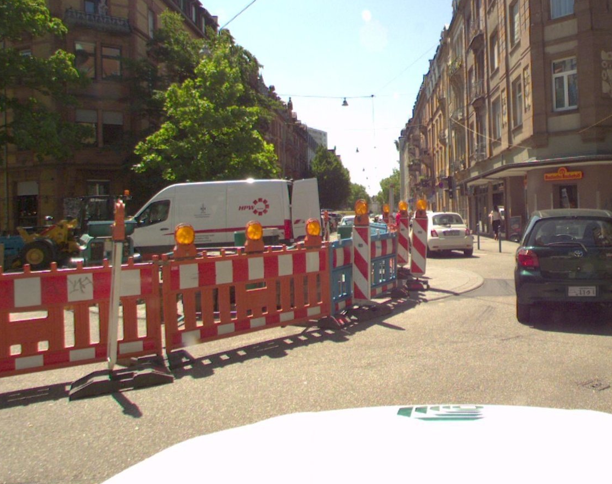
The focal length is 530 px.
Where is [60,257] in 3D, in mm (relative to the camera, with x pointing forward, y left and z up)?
(20726, 7942, -437)

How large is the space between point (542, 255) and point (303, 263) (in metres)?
3.09

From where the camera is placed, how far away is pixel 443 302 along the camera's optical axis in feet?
27.4

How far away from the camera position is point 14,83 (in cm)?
2876

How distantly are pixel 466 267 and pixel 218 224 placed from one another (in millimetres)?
7857

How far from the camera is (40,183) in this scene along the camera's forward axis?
33.8m

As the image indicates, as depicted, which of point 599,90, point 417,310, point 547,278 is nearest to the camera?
point 547,278

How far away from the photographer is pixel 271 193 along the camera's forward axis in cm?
1700

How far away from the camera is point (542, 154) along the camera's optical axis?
62.9ft

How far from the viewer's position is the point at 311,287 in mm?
8169

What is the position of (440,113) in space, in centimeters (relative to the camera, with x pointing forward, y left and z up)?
(5520, -1463, 1368)

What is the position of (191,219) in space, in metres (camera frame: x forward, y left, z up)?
(17.29, 3.22, 0.71)

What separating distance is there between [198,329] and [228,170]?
22145mm

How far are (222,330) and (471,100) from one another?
34250mm

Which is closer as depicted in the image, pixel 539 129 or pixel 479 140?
pixel 539 129

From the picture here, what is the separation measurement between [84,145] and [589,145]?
22870 millimetres

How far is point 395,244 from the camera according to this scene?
27.9ft

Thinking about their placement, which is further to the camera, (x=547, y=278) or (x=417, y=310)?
(x=417, y=310)

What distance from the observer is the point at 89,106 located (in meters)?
29.1

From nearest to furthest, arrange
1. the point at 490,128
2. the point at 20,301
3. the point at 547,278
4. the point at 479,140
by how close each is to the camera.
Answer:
the point at 20,301 → the point at 547,278 → the point at 490,128 → the point at 479,140

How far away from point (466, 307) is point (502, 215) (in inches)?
673

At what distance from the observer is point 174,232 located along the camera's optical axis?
57.0 ft

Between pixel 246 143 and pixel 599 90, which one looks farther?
pixel 246 143
